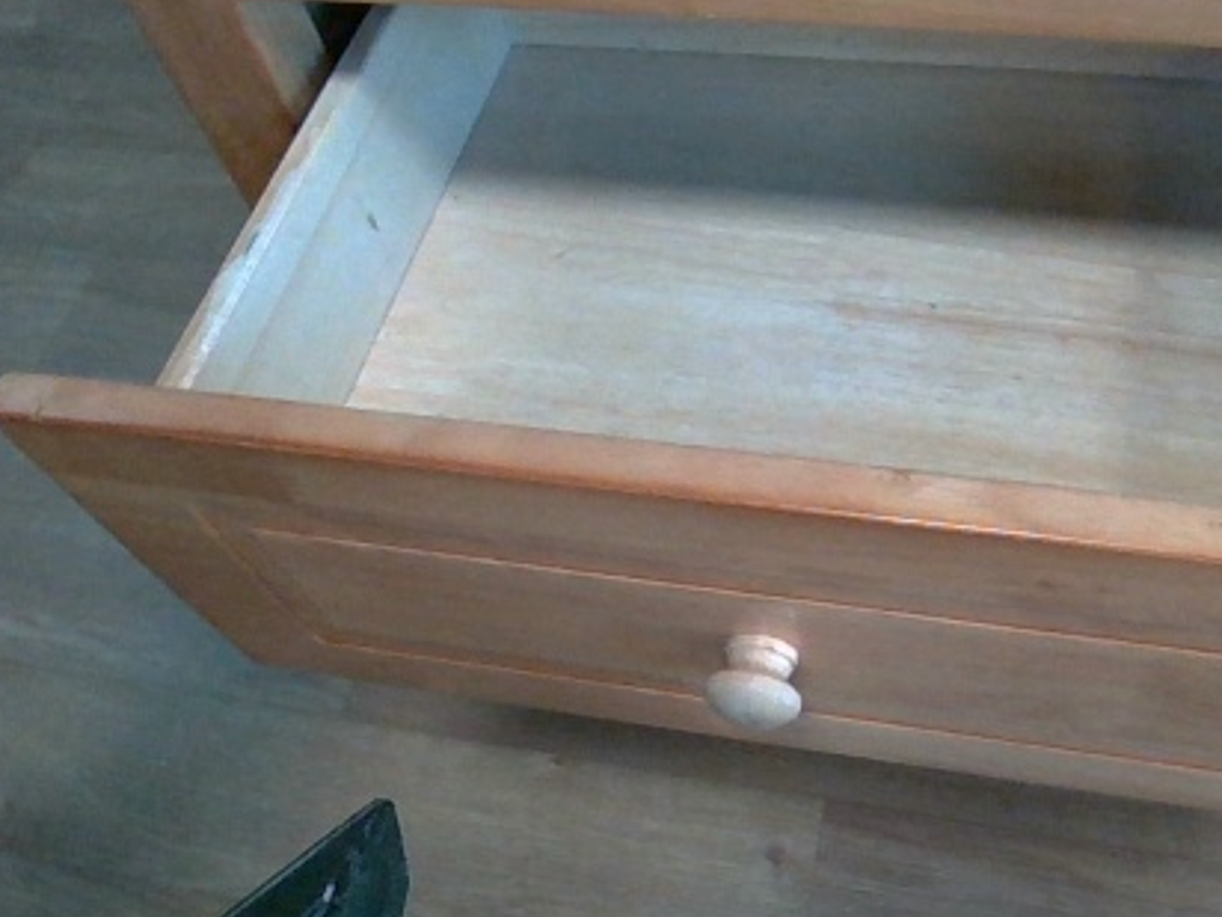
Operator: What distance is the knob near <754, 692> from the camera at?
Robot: About 29.9 centimetres from the camera.
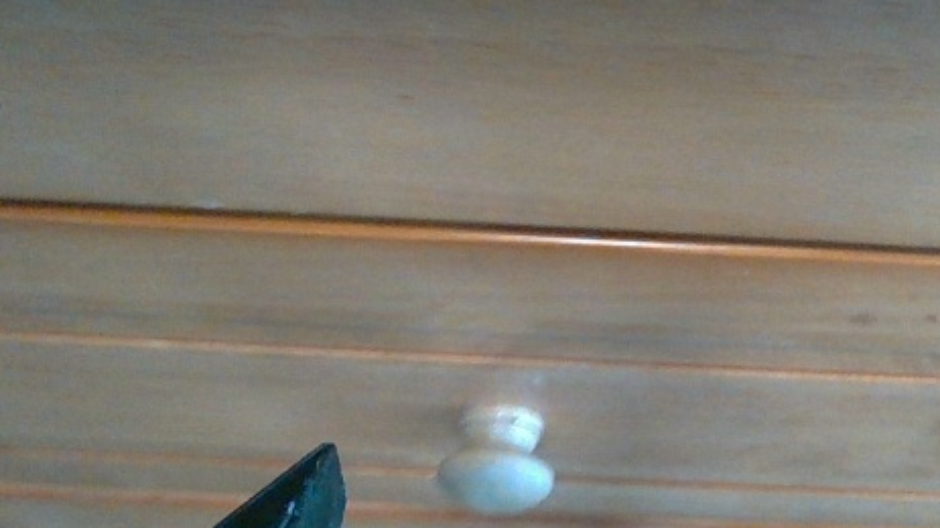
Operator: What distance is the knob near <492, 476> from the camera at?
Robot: About 17.0 centimetres from the camera.
